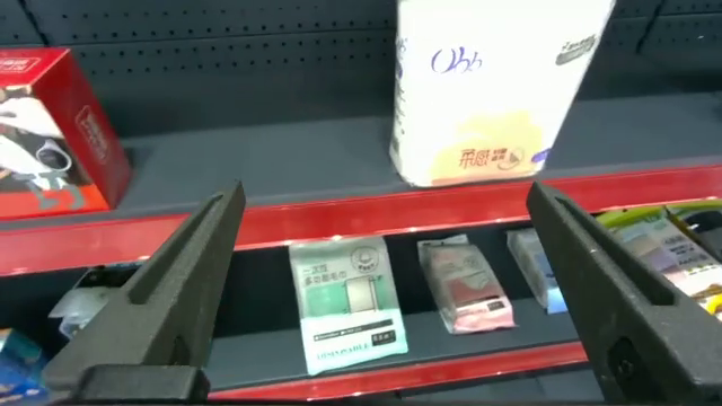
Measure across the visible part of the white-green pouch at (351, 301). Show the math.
True size ≈ 16.3 cm
Edges: (299, 311), (395, 293)
Size in the image = √((395 − 299)² + (311 − 293)²) = 98 px
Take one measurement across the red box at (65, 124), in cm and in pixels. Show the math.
True size ≈ 13.0 cm
Edges: (65, 50), (65, 212)
Size in the image = 212 − 50 = 162 px
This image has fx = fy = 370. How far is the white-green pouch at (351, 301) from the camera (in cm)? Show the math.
Depth = focal length × true size ÷ size in the image = 370 × 16.3 ÷ 98 = 61.5 cm
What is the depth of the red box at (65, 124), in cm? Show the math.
Depth = focal length × true size ÷ size in the image = 370 × 13.0 ÷ 162 = 29.7 cm
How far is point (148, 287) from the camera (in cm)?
8.9
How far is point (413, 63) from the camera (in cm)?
28.2
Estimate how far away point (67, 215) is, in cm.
31.4
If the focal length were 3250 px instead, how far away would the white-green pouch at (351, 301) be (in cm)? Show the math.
Depth = focal length × true size ÷ size in the image = 3250 × 16.3 ÷ 98 = 540.6 cm
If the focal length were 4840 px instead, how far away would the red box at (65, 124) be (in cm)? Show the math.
Depth = focal length × true size ÷ size in the image = 4840 × 13.0 ÷ 162 = 388.4 cm
